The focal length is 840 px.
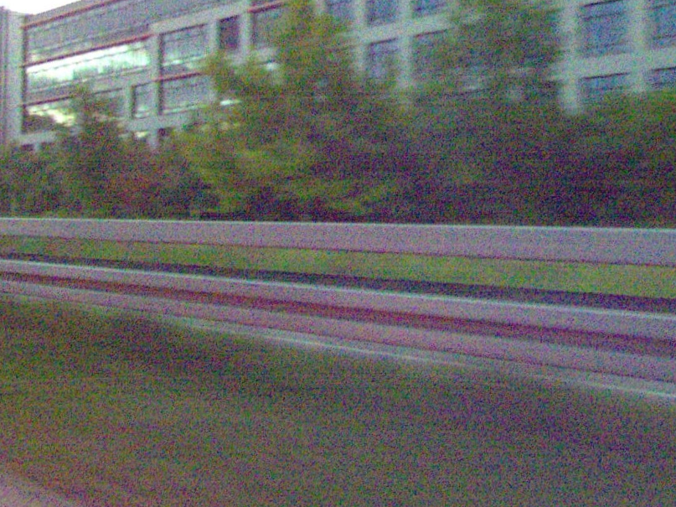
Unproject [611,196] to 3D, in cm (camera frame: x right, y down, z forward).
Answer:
(969, -196, 2889)

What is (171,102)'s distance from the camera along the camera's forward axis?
60931 millimetres

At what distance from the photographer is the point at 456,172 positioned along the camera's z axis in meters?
27.0

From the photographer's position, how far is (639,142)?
2634cm

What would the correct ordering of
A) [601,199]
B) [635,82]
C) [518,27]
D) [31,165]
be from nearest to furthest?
[518,27]
[601,199]
[635,82]
[31,165]

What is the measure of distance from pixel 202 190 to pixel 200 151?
7484 mm

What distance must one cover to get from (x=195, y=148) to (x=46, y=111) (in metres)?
44.3

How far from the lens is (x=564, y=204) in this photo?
29.0 meters

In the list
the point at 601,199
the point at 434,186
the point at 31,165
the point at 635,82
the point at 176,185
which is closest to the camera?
the point at 601,199

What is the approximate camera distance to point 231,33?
5609cm

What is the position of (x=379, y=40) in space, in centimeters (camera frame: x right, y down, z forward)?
(240, -1179, 4689)

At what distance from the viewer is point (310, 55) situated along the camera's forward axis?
108ft

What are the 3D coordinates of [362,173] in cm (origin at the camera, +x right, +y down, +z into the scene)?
(103, -313, 3370)

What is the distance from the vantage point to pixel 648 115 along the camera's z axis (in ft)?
90.7

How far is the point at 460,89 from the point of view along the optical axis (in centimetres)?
2670

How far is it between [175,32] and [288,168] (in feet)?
109

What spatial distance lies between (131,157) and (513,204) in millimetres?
23520

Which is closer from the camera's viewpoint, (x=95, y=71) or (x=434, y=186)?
(x=434, y=186)

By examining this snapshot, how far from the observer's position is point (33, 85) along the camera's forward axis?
7470cm

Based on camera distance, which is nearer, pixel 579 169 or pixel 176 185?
pixel 579 169

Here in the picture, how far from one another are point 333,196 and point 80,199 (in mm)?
18217

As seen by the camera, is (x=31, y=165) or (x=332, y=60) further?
(x=31, y=165)

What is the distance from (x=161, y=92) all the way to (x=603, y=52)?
35.2m
